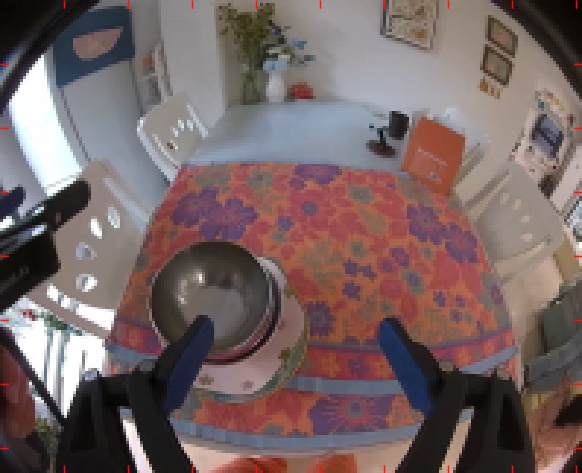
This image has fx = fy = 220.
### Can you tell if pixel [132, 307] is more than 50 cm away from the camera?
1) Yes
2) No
2

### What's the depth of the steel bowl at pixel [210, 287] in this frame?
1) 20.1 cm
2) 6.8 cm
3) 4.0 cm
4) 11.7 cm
1

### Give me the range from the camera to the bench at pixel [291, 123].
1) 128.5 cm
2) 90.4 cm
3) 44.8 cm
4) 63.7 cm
4

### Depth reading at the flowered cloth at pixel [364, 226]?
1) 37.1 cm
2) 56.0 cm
1

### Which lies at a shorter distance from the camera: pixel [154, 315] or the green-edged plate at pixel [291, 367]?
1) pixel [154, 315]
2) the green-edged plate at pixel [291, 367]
1

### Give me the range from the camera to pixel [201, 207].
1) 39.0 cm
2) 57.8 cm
1

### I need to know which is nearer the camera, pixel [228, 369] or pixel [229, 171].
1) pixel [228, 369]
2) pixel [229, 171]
1

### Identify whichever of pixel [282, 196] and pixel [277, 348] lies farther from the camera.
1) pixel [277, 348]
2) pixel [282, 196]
2

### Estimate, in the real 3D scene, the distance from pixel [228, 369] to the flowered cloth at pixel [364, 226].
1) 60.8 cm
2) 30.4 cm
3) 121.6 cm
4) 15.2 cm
2

